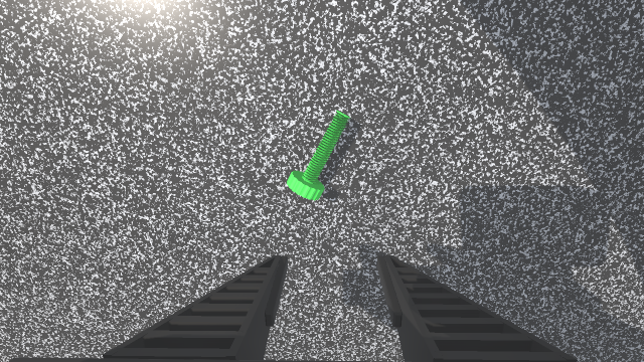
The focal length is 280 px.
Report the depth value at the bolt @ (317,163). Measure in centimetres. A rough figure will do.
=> It's 14 cm away.
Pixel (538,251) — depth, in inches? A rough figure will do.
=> Pixel (538,251) sits about 7 in away.
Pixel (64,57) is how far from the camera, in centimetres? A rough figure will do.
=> It's roughly 14 cm from the lens.
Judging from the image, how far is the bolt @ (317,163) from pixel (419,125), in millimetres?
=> My estimate is 57 mm.
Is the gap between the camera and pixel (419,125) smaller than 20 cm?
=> Yes.
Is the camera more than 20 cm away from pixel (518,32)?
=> No.
